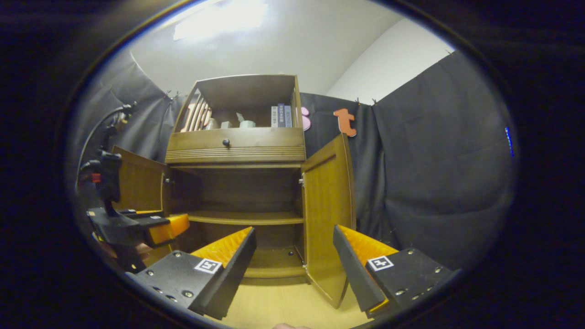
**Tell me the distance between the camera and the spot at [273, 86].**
It's 0.740 m away.

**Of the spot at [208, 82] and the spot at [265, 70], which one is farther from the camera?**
The spot at [265, 70], by depth.

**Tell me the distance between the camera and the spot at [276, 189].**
Close to 0.824 m.

